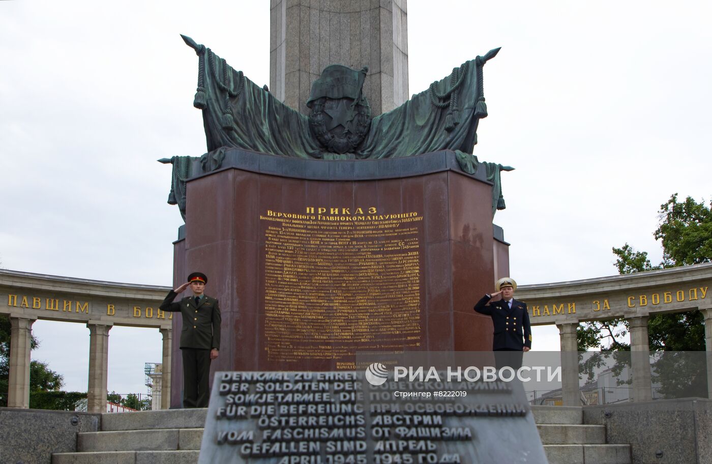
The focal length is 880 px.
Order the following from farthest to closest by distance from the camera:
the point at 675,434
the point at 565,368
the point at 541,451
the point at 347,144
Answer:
the point at 565,368 → the point at 347,144 → the point at 675,434 → the point at 541,451

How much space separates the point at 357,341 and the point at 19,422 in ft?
19.0

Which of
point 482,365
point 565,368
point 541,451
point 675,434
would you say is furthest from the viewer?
point 565,368

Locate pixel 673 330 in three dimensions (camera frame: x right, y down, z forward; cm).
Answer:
(1557, 486, 4309)

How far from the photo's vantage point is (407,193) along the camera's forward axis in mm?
16578

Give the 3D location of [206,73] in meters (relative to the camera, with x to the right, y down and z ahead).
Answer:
(-2.91, -3.08, 17.03)

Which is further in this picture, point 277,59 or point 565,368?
point 565,368

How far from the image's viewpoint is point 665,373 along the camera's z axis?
3841cm

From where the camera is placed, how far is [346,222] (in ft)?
53.9

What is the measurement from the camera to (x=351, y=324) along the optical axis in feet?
51.3

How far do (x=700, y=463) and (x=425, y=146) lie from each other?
26.8ft

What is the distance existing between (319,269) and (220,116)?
3.66m

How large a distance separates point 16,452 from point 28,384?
2538 centimetres

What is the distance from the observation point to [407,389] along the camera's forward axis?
34.8 feet

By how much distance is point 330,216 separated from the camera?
16484mm

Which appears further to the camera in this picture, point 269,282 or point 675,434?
point 269,282

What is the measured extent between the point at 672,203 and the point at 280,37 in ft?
111

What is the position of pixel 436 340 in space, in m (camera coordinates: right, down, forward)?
(1.41, 1.91, 15.41)

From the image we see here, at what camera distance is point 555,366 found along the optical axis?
19297mm

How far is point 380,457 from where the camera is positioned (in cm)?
950

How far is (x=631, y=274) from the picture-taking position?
3647cm

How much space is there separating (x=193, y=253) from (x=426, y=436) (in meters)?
7.70

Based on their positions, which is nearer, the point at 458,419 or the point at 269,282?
the point at 458,419
